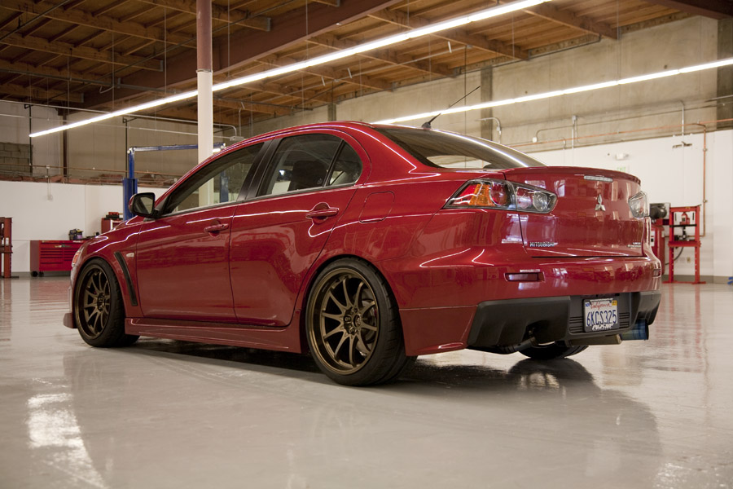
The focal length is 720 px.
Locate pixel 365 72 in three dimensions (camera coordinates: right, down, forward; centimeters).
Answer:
(-4, -497, 2081)

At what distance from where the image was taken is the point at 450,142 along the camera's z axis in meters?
3.76

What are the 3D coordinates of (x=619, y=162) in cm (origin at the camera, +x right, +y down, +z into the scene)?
(591, -191, 1688)

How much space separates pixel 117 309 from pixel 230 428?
95.7 inches

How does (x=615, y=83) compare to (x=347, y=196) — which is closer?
(x=347, y=196)

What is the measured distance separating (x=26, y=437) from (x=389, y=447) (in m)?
1.24

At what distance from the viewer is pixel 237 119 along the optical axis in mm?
27828

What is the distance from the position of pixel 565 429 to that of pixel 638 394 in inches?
32.9

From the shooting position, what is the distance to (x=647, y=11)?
1544 centimetres

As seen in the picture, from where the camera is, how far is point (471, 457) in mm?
2197

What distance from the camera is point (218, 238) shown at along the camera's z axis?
13.0 ft

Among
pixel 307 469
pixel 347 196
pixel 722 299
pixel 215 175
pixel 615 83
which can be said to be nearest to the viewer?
pixel 307 469

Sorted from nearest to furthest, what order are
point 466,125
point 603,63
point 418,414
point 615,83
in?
point 418,414, point 615,83, point 603,63, point 466,125

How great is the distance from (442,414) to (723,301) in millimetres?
8025

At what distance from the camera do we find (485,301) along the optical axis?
2.89m

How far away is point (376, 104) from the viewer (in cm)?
2316

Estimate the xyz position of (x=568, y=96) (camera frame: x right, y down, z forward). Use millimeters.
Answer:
(4967, -3628, 17719)

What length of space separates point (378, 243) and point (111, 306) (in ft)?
7.70

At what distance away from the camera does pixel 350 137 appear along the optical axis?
141 inches

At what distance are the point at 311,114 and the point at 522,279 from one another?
2333 cm

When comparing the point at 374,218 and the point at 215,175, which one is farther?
the point at 215,175

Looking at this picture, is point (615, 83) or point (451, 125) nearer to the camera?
point (615, 83)

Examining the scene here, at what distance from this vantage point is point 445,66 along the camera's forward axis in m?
20.3
